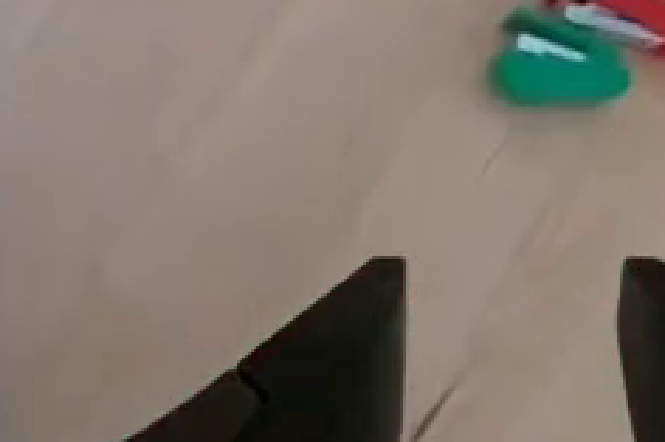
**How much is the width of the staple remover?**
A grasp on the staple remover requires a jaw opening of about 2.5 cm.

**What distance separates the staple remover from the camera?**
In this image, the depth of the staple remover is roughly 27.4 cm.

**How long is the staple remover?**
Tip to tip, the staple remover measures about 3.9 cm.

